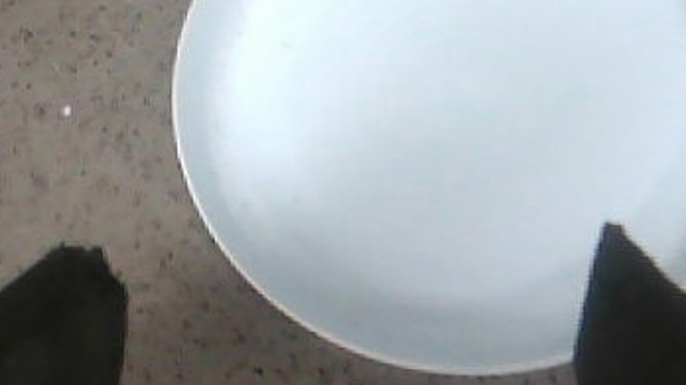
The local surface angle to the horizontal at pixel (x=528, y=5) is 0°.
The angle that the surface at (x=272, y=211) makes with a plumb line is 69°.
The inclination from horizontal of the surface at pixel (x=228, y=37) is 33°.
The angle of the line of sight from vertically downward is 16°.
